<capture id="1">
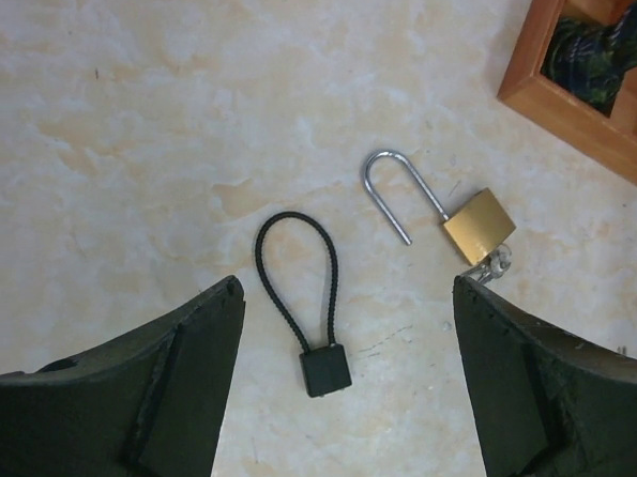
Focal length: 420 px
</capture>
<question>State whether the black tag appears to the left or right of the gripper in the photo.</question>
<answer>left</answer>
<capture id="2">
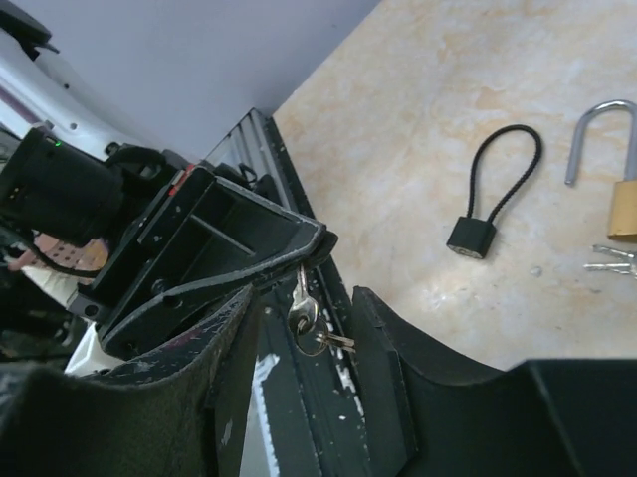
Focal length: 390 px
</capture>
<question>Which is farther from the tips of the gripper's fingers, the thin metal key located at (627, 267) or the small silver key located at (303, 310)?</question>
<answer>thin metal key</answer>
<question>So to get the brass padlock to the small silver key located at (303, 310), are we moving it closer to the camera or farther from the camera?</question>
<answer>closer</answer>
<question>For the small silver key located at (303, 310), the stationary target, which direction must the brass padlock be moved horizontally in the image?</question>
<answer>left</answer>
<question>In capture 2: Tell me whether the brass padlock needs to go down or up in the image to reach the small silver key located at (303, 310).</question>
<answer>down</answer>
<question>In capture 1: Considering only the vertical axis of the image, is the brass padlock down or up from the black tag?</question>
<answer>up</answer>
